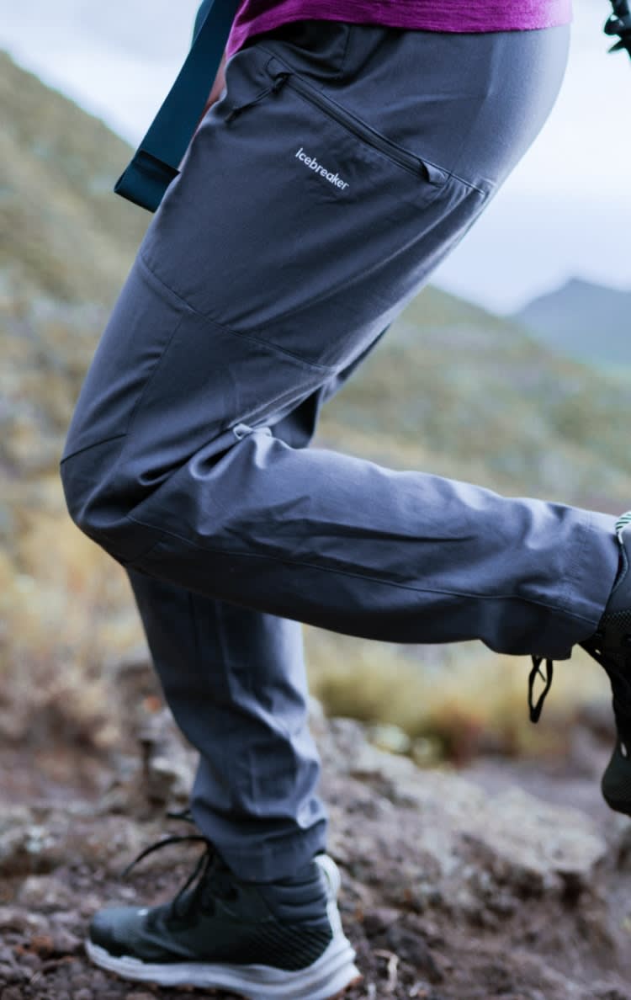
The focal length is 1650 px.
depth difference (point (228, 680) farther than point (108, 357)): 0.24 metres.
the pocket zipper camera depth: 1.47 metres.
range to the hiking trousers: 1.55 metres.
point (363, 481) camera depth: 1.55 metres.
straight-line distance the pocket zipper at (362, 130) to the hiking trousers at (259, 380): 0.25 metres.
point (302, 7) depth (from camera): 1.48 metres.
